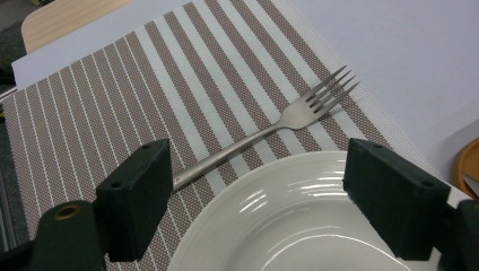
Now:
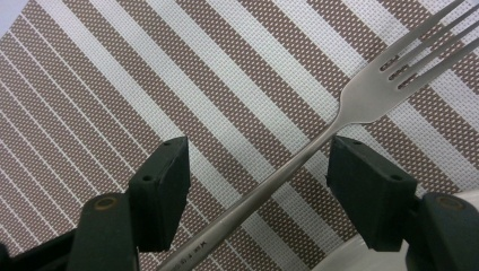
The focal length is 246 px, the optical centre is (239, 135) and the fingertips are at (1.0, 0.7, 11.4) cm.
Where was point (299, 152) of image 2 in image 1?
[251, 137]
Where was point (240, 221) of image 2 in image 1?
[205, 172]
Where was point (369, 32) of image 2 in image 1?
[302, 80]
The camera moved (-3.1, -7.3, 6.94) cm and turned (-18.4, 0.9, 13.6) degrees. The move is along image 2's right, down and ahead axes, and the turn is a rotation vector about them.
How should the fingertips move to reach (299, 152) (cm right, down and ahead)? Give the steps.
Match in image 1: (251, 137)
Lens distortion: small
Corrected for the turn = (251, 137) rotated by (18.4, -0.9, -13.6) degrees = (238, 54)
Disparity in y = 54 - 152 = -98 px
Pixels from centre = 54 - 135 = -81 px
Depth = (focal length * move down - pixels from centre * move ahead) / disparity = (246 * (-7.3) - (-81) * 6.94) / (-98) = (-1795.8 - (-562.14)) / (-98) = -1233.66 / (-98) = 12.6 cm
Right of the camera = (x - centre x) * depth / focal length = (299 - 239) * 12.6 / 246 = 3.1 cm
Down from the camera = (y - centre y) * depth / focal length = (152 - 135) * 12.6 / 246 = 0.9 cm
Offset = (right, down, depth) - fingertips = (3.1, 0.9, 12.6) - (1.0, 0.7, 11.4) = (2.1, 0.2, 1.2) cm
Between the fingers? maybe
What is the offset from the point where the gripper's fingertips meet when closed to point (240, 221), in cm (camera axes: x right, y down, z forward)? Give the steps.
Match in image 1: (205, 172)
Lens distortion: small
Corrected for the turn = (205, 172) rotated by (18.4, -0.9, -13.6) degrees = (201, 101)
Disparity in y = 101 - 221 = -120 px
Pixels from centre = 101 - 135 = -34 px
Depth = (focal length * move down - pixels from centre * move ahead) / disparity = (246 * (-7.3) - (-34) * 6.94) / (-120) = (-1795.8 - (-235.96)) / (-120) = -1559.84 / (-120) = 13.0 cm
Right of the camera = (x - centre x) * depth / focal length = (240 - 239) * 13.0 / 246 = 0.1 cm
Down from the camera = (y - centre y) * depth / focal length = (221 - 135) * 13.0 / 246 = 4.5 cm
Offset = (right, down, depth) - fingertips = (0.1, 4.5, 13.0) - (1.0, 0.7, 11.4) = (-0.9, 3.8, 1.6) cm
Between the fingers? no
